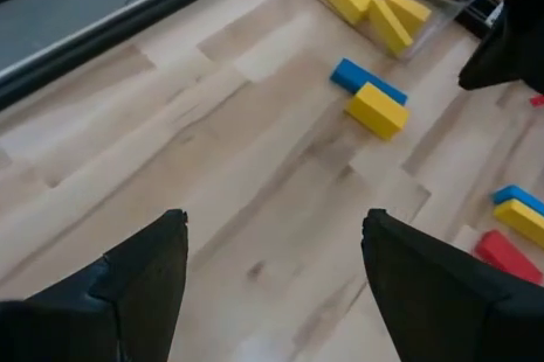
Q: so is the small solid red rectangular block @ (497, 250) more than 820 millimetres from the fingertips in a straight line or what?
A: no
Q: Moving the gripper 200 millimetres ahead, are its fingertips left short of the blue block @ (510, 192)?
A: yes
Q: Horizontally in the image, which side of the blue block @ (510, 192) is the gripper on?
A: left
Q: Is it left or right that the yellow block @ (515, 214) needs to move in order to be horizontally centred in the image?
A: left
Q: To place the blue block @ (510, 192) at the small solid red rectangular block @ (497, 250), would a person move it down or up in the picture?
A: down
